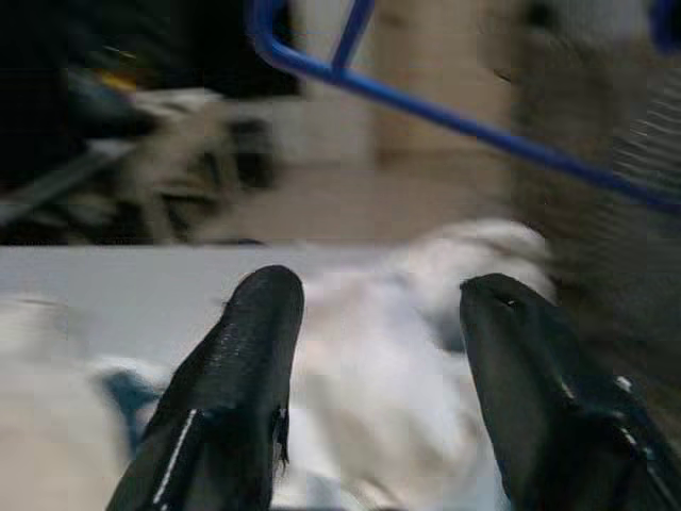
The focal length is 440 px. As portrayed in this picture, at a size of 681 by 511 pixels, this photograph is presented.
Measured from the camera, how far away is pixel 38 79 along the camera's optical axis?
2.669 ft

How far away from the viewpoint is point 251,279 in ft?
0.294

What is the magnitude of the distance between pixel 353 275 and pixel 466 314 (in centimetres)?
20.6

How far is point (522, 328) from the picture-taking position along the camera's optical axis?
0.243ft

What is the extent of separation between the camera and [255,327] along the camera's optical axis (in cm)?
7.1

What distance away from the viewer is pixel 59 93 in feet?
2.770

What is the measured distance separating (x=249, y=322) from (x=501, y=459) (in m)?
0.051

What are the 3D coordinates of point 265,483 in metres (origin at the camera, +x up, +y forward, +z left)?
(-0.036, 0.067, 0.012)

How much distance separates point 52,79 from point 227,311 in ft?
3.282

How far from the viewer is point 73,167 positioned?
0.878m

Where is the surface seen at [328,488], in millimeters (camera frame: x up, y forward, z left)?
(-99, 182, 6)

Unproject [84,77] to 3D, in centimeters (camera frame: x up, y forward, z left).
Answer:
(39.7, 94.6, 57.5)

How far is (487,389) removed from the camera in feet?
0.278

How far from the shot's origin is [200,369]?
63mm

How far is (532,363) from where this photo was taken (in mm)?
68

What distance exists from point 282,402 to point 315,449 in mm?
134
